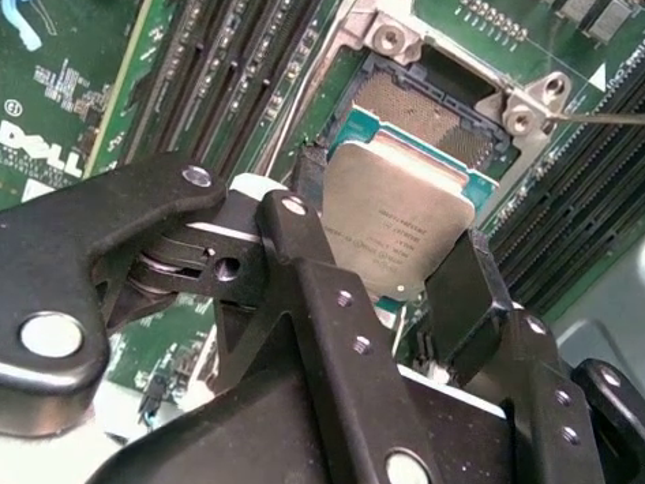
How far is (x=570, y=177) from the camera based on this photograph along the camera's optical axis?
17.0cm

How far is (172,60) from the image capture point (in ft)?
0.503

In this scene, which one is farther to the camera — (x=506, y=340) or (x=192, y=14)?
(x=192, y=14)

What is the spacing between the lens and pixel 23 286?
64 millimetres

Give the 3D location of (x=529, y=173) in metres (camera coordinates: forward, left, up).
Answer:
(0.173, -0.067, 0.022)

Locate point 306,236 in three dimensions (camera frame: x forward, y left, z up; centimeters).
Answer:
(10.2, 0.3, 0.1)

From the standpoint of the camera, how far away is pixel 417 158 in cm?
14.3

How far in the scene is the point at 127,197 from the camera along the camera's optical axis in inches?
3.55

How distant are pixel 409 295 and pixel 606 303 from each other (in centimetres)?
8.1

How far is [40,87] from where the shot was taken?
0.164 meters

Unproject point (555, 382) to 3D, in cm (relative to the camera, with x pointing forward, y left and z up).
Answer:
(9.6, -4.2, -2.6)

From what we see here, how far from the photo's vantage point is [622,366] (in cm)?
17.1

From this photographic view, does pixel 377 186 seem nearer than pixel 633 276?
Yes

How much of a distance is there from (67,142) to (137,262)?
0.093 metres

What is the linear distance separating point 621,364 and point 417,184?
0.097 m

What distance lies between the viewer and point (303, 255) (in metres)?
0.096

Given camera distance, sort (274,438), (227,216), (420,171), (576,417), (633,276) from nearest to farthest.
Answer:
(274,438) → (576,417) → (227,216) → (420,171) → (633,276)

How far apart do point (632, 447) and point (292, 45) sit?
128mm

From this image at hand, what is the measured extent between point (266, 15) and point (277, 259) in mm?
83

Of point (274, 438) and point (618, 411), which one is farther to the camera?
point (618, 411)

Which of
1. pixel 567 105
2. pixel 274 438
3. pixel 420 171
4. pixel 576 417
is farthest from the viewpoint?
pixel 567 105

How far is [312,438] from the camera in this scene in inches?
2.62
